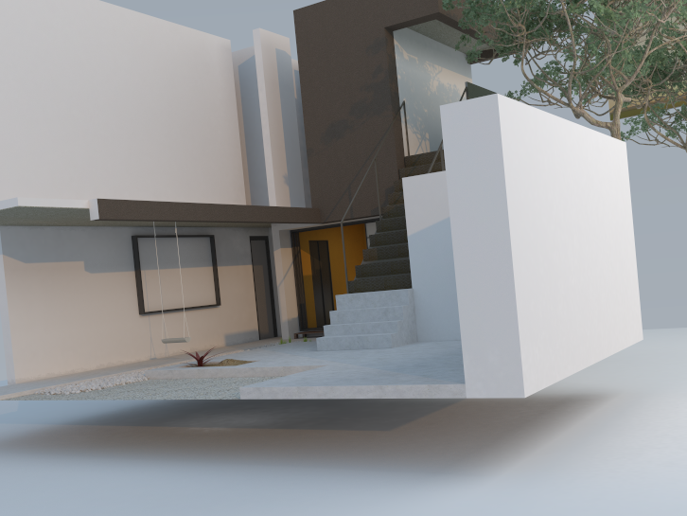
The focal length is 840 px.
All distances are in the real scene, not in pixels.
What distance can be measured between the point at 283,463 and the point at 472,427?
7.15ft

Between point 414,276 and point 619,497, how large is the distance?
5889mm

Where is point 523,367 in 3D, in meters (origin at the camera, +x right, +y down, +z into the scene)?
(1.40, 0.85, 6.51)

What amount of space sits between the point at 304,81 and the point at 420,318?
5.49 m

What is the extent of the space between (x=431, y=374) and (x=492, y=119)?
2.38m

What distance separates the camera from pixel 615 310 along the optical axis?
9062 mm

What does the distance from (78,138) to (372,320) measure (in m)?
5.36

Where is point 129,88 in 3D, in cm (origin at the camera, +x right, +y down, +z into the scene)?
(-352, -278, 1378)

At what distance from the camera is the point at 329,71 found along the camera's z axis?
1455cm

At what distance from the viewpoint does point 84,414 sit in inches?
503

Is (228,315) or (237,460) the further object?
(228,315)

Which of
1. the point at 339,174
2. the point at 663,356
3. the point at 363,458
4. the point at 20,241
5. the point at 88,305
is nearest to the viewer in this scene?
the point at 363,458

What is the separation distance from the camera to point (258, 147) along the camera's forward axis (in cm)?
1677

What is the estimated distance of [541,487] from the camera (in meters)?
6.22

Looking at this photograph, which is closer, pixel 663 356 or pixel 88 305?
pixel 88 305

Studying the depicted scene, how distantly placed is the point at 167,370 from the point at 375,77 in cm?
630

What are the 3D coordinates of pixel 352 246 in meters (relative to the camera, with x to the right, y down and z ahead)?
(0.19, -0.24, 17.81)

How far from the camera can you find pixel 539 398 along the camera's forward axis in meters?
10.4

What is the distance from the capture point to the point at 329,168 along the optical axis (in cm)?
1460

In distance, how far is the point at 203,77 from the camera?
15.4 m

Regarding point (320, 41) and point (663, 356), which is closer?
point (663, 356)

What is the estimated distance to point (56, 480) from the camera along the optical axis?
26.2 ft

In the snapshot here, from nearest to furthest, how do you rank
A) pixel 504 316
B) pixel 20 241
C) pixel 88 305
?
pixel 504 316 < pixel 20 241 < pixel 88 305
